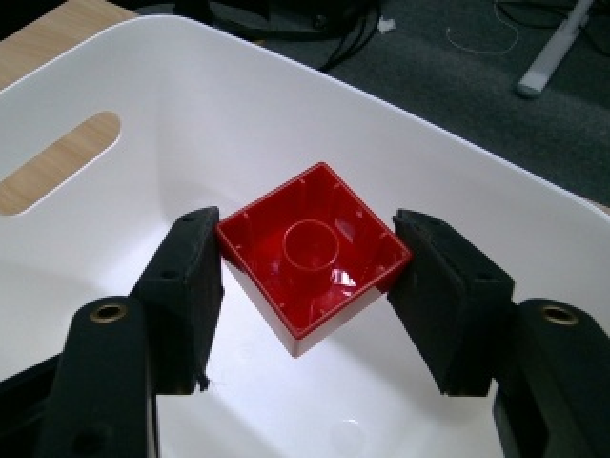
Range to the point at (182,287) in inches? Just the number.
3
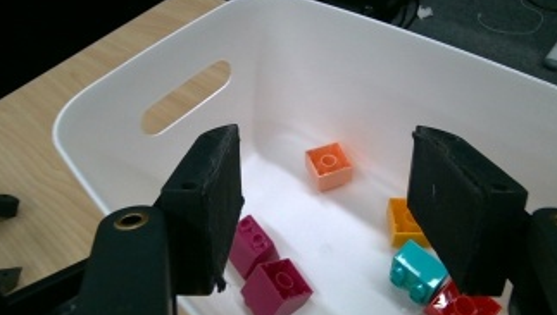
Range to the point at (231,16) in inches? Just the number.
11
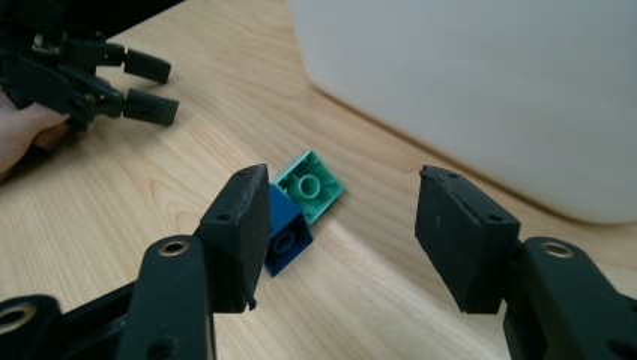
Range to the point at (460,342) in inches? Just the number.
6
